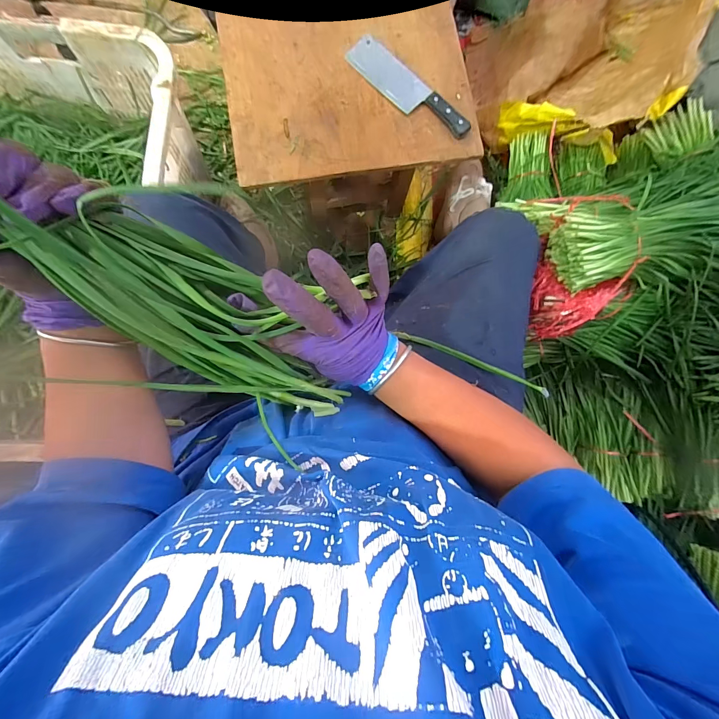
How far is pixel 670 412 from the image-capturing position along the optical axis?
70.2cm

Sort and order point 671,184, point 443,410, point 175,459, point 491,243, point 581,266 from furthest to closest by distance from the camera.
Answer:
point 671,184
point 581,266
point 491,243
point 175,459
point 443,410

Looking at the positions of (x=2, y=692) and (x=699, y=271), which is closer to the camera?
(x=2, y=692)

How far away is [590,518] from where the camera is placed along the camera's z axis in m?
0.233

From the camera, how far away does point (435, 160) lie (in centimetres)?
65.5

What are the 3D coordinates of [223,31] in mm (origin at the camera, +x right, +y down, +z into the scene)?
(-263, -633, 672)

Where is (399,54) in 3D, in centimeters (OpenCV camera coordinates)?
(8.0, -60.4, 68.9)

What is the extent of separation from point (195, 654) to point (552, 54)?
134.6 cm

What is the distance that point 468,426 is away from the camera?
1.019 feet

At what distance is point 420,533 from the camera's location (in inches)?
7.83

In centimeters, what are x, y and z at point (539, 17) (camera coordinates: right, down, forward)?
(49.5, -94.0, 95.8)

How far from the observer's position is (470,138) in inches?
25.94

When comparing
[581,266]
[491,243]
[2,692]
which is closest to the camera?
[2,692]

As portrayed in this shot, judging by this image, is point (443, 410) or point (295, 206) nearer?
point (443, 410)

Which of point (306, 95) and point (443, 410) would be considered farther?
point (306, 95)

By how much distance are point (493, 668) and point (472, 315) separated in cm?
34.8

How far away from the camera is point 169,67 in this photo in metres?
0.563

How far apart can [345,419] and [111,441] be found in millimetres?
198

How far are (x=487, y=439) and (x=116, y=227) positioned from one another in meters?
0.328

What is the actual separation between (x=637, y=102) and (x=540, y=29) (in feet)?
1.362

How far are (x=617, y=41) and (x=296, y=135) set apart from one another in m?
1.052

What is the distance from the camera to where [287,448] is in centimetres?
29.3

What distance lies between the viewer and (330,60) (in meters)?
0.668
